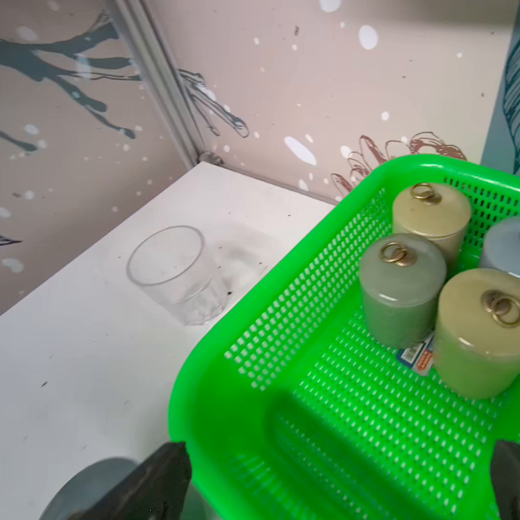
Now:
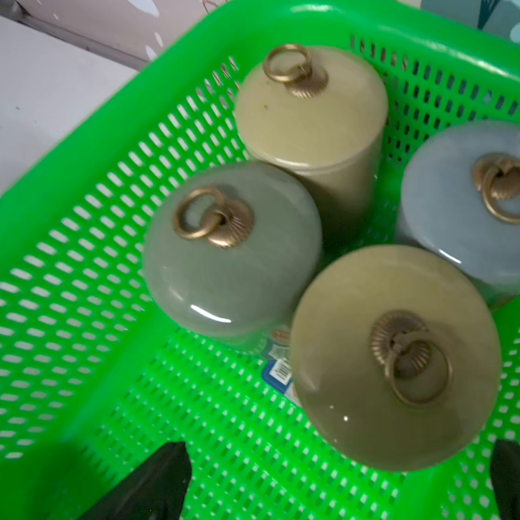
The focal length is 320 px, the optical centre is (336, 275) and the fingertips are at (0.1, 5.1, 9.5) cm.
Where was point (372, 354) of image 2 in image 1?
[482, 306]
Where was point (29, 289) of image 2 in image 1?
[290, 296]
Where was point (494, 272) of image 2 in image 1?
out of view
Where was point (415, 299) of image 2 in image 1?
[500, 285]
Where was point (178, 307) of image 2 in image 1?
[374, 296]
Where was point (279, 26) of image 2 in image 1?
[408, 173]
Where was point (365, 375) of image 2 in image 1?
[480, 314]
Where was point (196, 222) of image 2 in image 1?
[389, 255]
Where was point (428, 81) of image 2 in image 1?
[489, 198]
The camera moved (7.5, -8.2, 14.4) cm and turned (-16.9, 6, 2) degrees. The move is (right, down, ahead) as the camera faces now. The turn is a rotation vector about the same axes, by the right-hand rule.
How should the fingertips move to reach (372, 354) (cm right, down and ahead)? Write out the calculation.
Same point in image 1: (482, 306)
Lens distortion: small
With the camera's turn undone = (482, 306) rotated by (16.9, -6, -2) degrees = (444, 207)
Parallax in y = 207 - 354 = -147 px
Pixels from centre = 207 - 275 = -68 px
Depth = (focal length × move down - pixels from centre × move ahead) / parallax = (320 × (-8.2) - (-68) × 14.4) / (-147) = (-2624 - (-979.2)) / (-147) = -1644.8 / (-147) = 11.2 cm
Right of the camera ≈ 1.2 cm
Down from the camera ≈ 2.6 cm
From the fingertips = (right, down, depth) - fingertips = (1.2, 2.6, 11.2) - (0.1, 5.1, 9.5) = (1.1, -2.5, 1.7) cm
Between the fingers? no
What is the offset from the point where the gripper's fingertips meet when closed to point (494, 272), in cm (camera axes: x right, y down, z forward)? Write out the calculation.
Same point in image 1: out of view, so can't triangulate
Depth ≈ 12.8 cm
Right of the camera = (x - centre x) × depth / focal length = (494 - 336) × 12.8 / 320 = 6.3 cm
Down from the camera = (y - centre y) × depth / focal length = (272 - 275) × 12.8 / 320 = -0.1 cm
From the fingertips = (right, down, depth) - fingertips = (6.3, -0.1, 12.8) - (0.1, 5.1, 9.5) = (6.2, -5.2, 3.3) cm
Between the fingers? no
